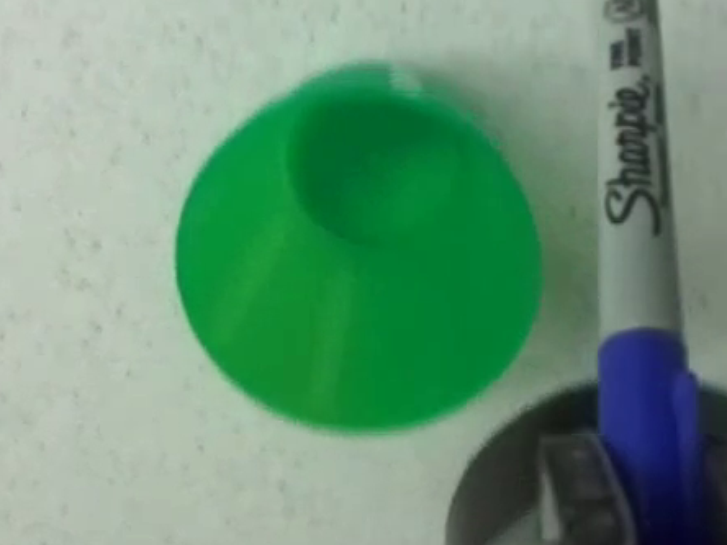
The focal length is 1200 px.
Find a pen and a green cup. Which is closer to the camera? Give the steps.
Pen: at (644, 365), depth ≈ 16.8 cm
Green cup: at (359, 234), depth ≈ 30.7 cm
Comparison: 16.8 < 30.7
Answer: pen
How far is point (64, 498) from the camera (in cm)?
37.8
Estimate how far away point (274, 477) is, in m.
0.372
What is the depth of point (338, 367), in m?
0.298
